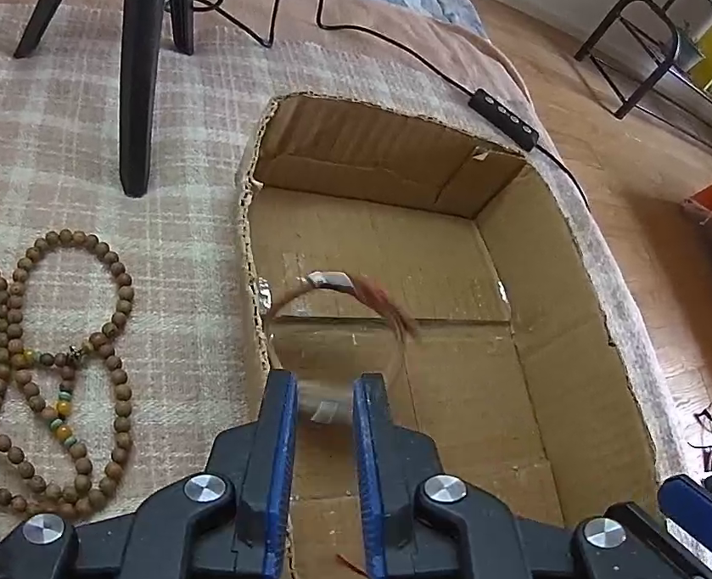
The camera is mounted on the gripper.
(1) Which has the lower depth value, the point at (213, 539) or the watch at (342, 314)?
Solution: the point at (213, 539)
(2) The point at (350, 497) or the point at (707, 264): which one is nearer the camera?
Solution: the point at (350, 497)
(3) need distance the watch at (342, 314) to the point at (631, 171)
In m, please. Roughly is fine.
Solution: about 1.43m
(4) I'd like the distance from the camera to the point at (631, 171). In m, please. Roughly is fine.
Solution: about 1.36m
